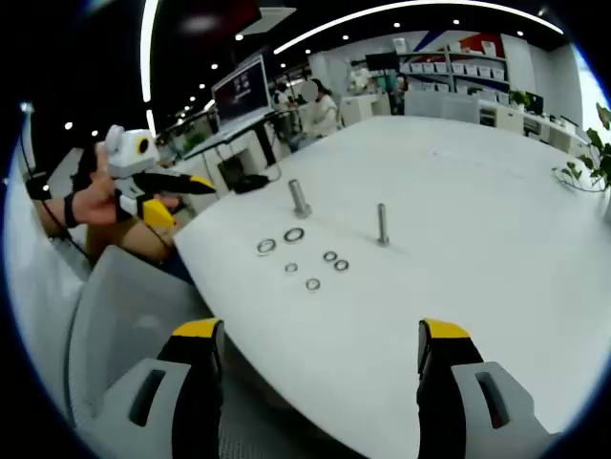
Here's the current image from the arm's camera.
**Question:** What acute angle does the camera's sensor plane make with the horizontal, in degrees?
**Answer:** 55

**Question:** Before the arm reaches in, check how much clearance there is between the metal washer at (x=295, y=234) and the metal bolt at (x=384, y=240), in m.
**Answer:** 0.12

